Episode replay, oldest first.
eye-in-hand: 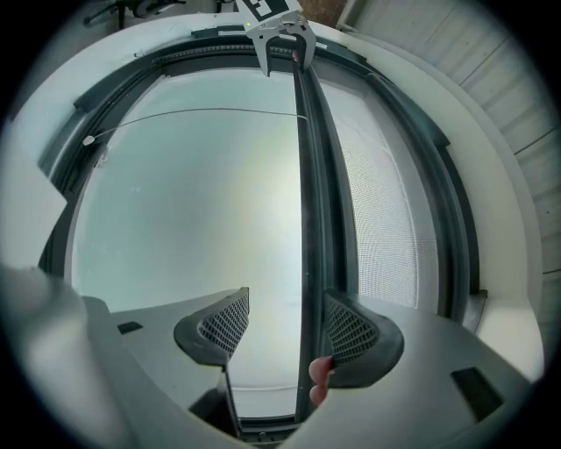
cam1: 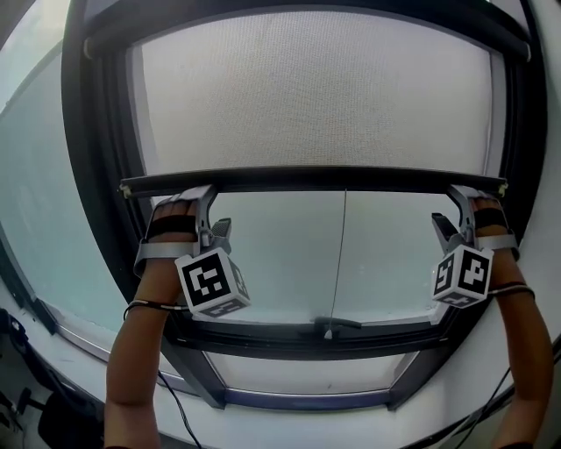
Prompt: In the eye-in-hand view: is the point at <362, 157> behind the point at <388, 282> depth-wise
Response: yep

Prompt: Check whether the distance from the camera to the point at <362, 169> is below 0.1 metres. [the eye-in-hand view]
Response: nope

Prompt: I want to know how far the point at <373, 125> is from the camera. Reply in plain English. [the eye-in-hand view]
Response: That's 0.297 metres.

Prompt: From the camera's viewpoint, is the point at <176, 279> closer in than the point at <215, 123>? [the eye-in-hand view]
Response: yep

